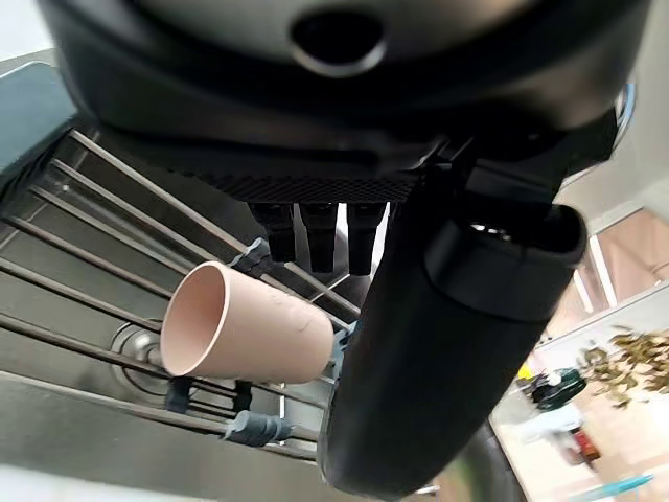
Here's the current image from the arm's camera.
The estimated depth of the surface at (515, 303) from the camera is 63 millimeters.
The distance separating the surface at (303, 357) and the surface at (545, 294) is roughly 237 millimeters.
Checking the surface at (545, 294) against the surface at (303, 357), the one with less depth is the surface at (545, 294).
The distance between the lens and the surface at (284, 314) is 261 millimeters.
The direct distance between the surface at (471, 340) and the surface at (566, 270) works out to 23 millimeters.
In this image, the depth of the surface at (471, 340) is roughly 68 millimeters.
